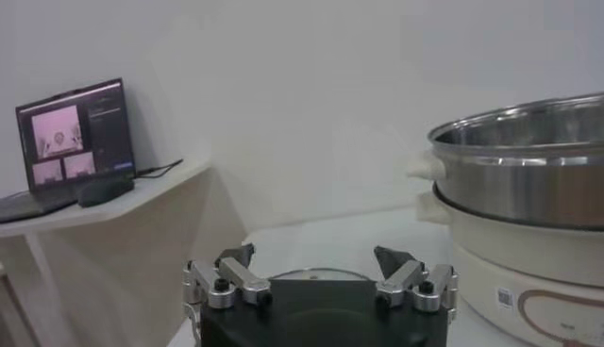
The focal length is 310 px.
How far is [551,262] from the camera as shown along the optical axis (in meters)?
0.273

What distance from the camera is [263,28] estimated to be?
724 mm

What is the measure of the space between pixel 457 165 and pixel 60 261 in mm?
1165

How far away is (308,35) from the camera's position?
70.9 cm

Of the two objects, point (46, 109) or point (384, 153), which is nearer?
point (384, 153)

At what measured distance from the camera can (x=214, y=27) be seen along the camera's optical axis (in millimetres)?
746

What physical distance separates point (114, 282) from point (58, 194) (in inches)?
14.29

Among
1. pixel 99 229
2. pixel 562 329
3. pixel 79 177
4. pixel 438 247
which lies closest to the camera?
pixel 562 329

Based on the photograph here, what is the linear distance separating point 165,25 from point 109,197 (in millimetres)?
462

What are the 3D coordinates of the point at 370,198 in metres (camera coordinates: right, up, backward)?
(0.166, -0.048, -0.757)

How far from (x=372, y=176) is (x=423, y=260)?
270 mm

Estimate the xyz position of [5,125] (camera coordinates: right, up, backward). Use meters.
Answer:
(-0.887, 0.158, -0.923)

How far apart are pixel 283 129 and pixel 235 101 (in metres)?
0.140

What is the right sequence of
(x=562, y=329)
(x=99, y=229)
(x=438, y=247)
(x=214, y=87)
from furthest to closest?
1. (x=99, y=229)
2. (x=214, y=87)
3. (x=438, y=247)
4. (x=562, y=329)

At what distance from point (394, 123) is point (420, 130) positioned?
0.059m

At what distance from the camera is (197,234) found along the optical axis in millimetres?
864

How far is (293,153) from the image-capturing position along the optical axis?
2.528ft

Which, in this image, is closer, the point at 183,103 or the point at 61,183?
the point at 183,103

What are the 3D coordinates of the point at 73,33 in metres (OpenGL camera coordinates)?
(-0.609, 0.386, -0.820)

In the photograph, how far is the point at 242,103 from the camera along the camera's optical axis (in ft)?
2.527

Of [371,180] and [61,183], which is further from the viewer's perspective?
[61,183]

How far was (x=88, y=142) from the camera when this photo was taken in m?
0.832

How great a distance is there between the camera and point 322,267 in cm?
57.2
